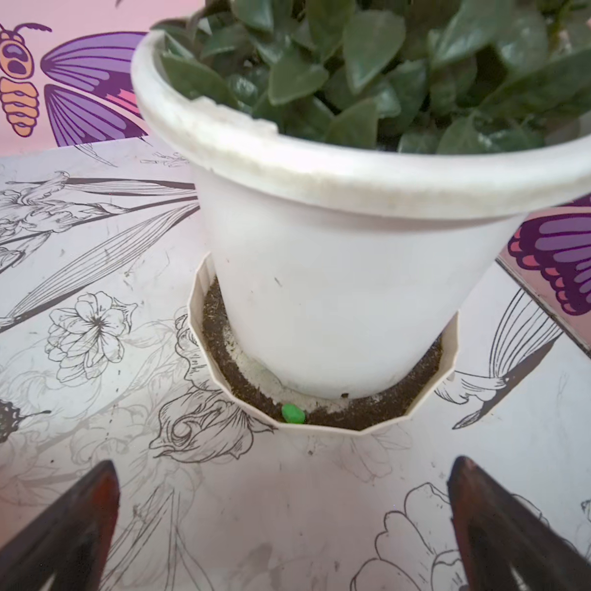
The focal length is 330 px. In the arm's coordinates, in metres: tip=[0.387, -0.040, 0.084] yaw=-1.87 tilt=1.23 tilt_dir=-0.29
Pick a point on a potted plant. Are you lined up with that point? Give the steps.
Potted plant: pixel (357, 167)
Where the gripper would land, going straight down: (283, 535)
Gap right in the picture ≈ 0.016 m
Gap up in the picture ≈ 0.036 m
Picture right, in the arm's axes = (cos(yaw), sin(yaw)) = (cos(-1.87), sin(-1.87)) = (-0.295, -0.956)
Picture up, in the arm's axes = (-sin(yaw), cos(yaw)) = (0.956, -0.295)
Move = gap right × picture right + gap up × picture up = 0.016 × (-0.295, -0.956) + 0.036 × (0.956, -0.295) = (0.030, -0.026) m
New position = tip + move = (0.387, -0.040) + (0.030, -0.026) = (0.417, -0.066) m
Length of the move = √(0.030² + (-0.026)²) = 0.040 m
Lined up (within 0.02 m)? 0.040 ≥ 0.02, so no
